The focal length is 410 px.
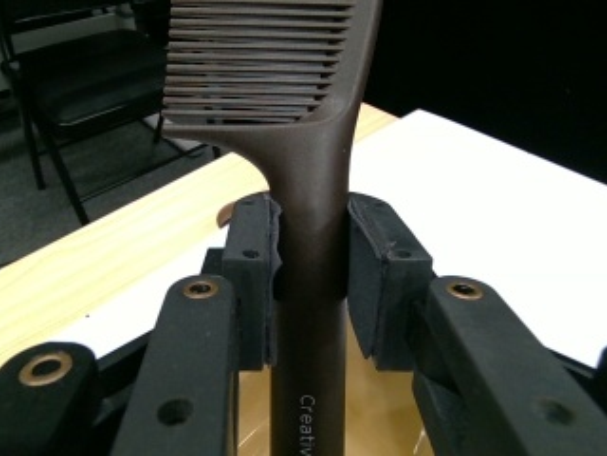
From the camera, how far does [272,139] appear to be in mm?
97

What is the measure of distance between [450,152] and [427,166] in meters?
0.036

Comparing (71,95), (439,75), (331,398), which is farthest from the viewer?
(439,75)

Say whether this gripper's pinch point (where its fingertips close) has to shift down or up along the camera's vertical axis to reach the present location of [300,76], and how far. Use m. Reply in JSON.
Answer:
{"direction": "up", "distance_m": 0.038}

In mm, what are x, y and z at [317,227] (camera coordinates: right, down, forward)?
(3, 0, 99)

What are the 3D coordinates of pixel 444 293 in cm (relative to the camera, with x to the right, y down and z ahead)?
(2.5, 1.2, 7.4)

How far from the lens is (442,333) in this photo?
0.069 metres

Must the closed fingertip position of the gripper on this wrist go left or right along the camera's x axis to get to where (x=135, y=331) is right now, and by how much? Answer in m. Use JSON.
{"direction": "left", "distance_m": 0.106}

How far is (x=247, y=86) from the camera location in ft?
0.320

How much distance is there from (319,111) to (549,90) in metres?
0.972

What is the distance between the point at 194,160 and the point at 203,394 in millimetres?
1437

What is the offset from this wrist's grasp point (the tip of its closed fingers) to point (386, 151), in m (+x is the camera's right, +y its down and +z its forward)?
(0.075, -0.076, 0.290)

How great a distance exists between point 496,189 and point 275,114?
0.326 m

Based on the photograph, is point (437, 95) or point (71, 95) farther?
point (437, 95)

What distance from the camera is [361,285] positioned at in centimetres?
9.3

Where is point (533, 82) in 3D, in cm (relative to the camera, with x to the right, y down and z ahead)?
(49.0, -31.0, 90.0)

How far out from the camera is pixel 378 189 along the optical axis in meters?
0.361

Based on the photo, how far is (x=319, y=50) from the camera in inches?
3.83

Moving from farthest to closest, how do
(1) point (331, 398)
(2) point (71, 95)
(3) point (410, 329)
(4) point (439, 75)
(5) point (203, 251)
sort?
(4) point (439, 75) > (2) point (71, 95) > (5) point (203, 251) > (1) point (331, 398) > (3) point (410, 329)

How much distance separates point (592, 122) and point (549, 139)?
0.085 m

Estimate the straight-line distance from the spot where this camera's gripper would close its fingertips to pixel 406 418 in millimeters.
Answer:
155

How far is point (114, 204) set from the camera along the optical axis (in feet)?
4.015

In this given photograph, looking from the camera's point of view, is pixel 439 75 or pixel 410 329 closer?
pixel 410 329

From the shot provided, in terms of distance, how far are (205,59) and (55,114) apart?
0.909m

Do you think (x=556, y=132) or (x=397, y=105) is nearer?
(x=556, y=132)

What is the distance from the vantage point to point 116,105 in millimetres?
886

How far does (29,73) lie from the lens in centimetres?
93.9
